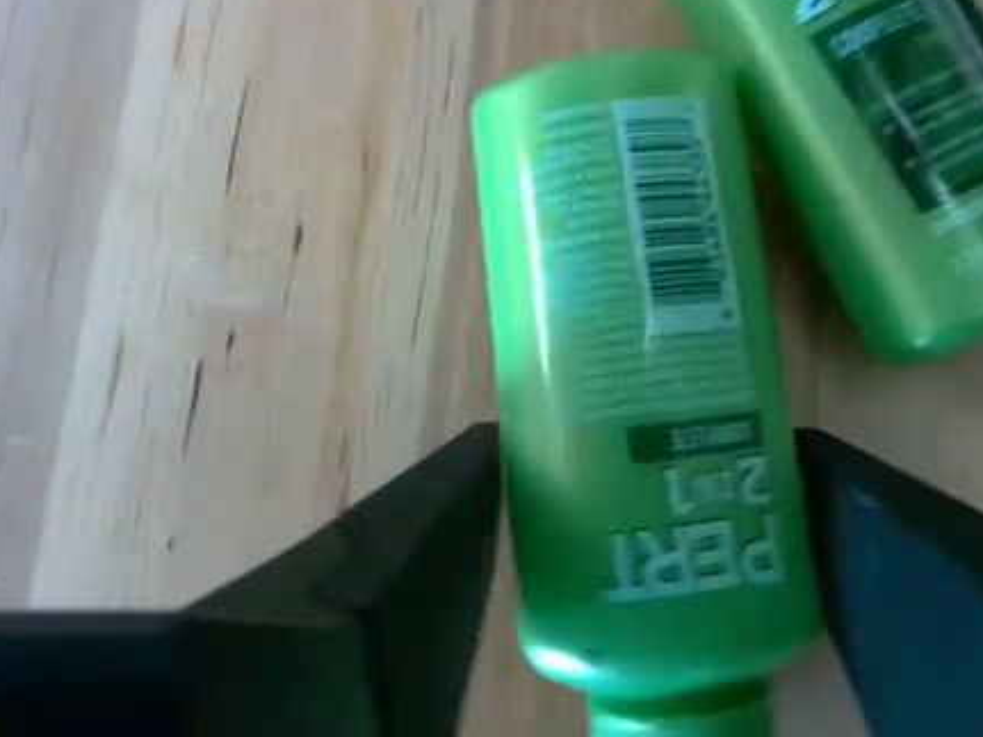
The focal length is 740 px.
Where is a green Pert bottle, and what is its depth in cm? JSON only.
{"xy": [671, 612], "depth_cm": 8.0}
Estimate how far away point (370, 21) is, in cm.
12.8
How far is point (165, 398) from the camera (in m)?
0.115
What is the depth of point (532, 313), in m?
0.089
